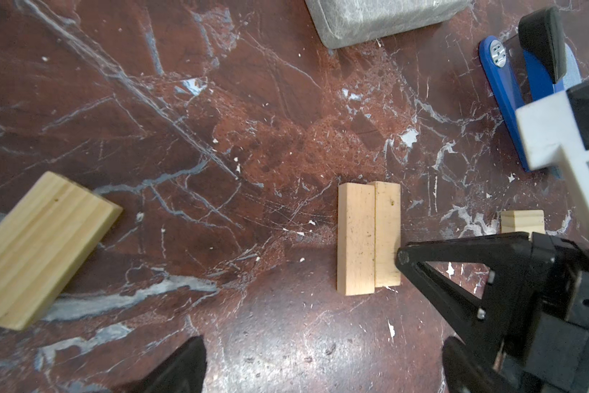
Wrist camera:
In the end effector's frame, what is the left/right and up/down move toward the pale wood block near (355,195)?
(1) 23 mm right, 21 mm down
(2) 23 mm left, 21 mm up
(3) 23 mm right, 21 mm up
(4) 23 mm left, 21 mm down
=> 3
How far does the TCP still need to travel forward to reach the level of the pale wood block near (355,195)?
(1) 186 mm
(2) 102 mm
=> 2
